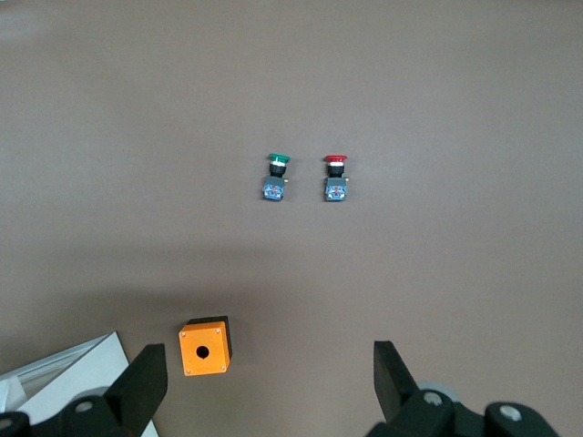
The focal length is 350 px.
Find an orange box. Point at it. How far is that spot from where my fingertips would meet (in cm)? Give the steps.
Where the fingertips would meet: pixel (270, 348), depth ≈ 16.4 cm
Orange box: pixel (205, 337), depth ≈ 59.2 cm
Ahead = object depth - fingertip depth = 59.2 - 16.4 = 42.8 cm
Right of the fingertips ≈ -13.8 cm
Down from the fingertips ≈ 13.8 cm
Straight-line distance = sqrt(ahead^2 + right^2 + down^2) = sqrt(42.8^2 + (-13.8)^2 + 13.8^2) = 47.0 cm
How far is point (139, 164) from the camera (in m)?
0.633
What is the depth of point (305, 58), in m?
0.615
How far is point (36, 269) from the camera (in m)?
0.650
